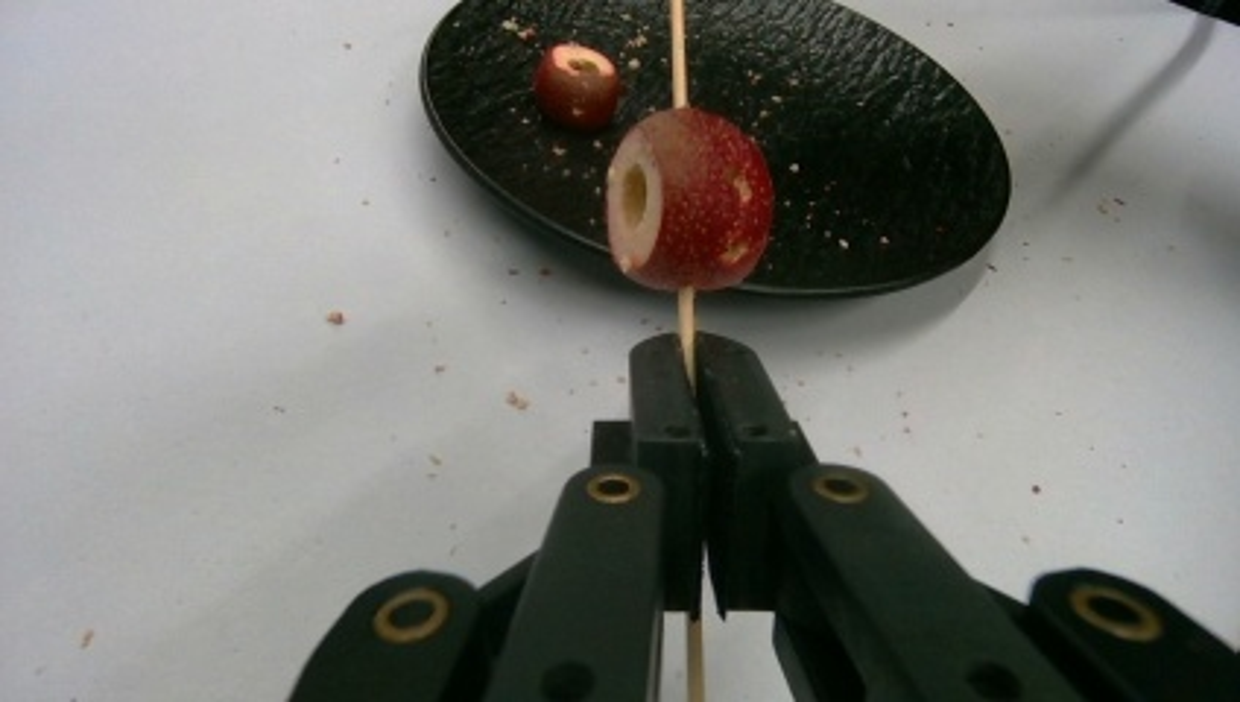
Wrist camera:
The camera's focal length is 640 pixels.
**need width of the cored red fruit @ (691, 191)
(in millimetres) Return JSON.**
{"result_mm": 24}

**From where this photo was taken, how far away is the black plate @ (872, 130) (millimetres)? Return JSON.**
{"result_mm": 244}

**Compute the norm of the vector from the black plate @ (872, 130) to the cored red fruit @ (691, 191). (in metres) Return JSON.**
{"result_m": 0.196}

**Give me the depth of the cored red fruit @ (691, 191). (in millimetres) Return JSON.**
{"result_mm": 82}

